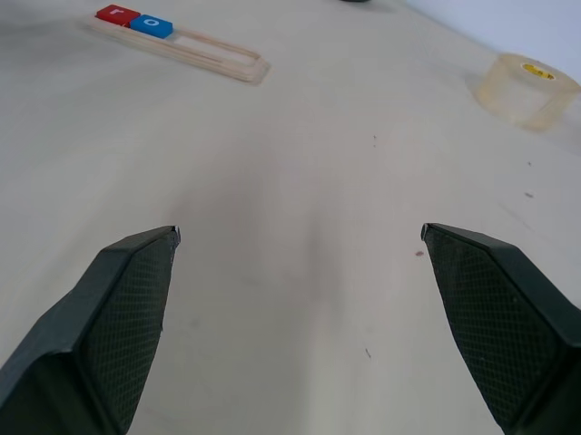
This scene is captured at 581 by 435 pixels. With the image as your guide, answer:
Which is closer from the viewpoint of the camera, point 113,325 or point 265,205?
point 113,325

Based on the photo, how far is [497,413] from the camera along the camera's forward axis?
2.74 inches

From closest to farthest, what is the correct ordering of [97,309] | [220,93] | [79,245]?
[97,309] < [79,245] < [220,93]

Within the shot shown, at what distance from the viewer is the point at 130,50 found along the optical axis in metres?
0.322

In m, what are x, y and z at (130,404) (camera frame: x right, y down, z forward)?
(-0.031, 0.038, 0.071)

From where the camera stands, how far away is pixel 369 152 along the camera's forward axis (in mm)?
292

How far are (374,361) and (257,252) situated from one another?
8.1 cm

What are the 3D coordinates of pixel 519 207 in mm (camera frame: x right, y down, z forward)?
(188, -7, 284)

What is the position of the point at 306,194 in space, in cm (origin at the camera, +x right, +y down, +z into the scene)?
(1.4, -1.5, 24.0)

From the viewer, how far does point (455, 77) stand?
0.465 m

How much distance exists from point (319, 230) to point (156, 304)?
14.5 centimetres

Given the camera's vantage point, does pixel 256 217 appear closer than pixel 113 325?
No

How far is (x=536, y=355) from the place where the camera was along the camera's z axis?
60 mm

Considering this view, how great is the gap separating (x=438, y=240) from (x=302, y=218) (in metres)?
0.131

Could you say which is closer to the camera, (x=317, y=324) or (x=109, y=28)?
(x=317, y=324)

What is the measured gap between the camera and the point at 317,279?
0.639 ft

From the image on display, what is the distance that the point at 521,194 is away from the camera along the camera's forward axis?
0.981 ft

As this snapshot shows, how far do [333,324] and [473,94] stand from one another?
1.277 ft

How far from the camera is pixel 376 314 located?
186mm

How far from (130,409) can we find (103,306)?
2.5 centimetres

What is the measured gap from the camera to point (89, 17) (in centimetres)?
34.6

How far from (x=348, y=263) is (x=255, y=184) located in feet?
0.258

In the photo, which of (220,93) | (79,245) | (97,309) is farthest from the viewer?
(220,93)
